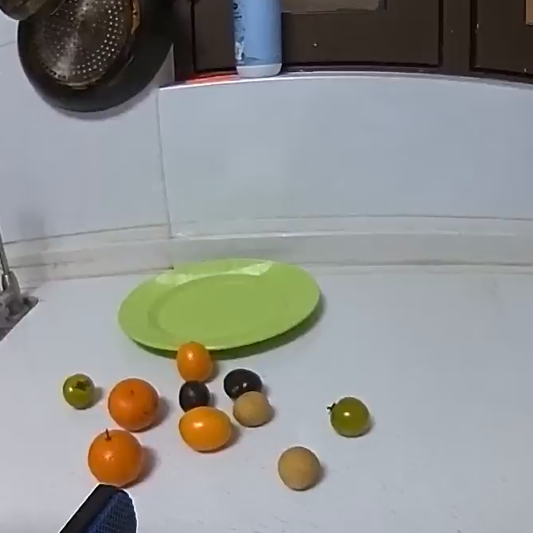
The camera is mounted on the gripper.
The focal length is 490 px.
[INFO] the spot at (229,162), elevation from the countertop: 14.0 cm.
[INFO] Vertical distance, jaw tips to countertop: 14.0 cm.
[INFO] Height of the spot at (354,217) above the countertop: 6.2 cm.
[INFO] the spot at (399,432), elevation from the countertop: 0.0 cm.
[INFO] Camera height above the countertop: 23.6 cm.
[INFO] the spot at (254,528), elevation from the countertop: 0.0 cm.
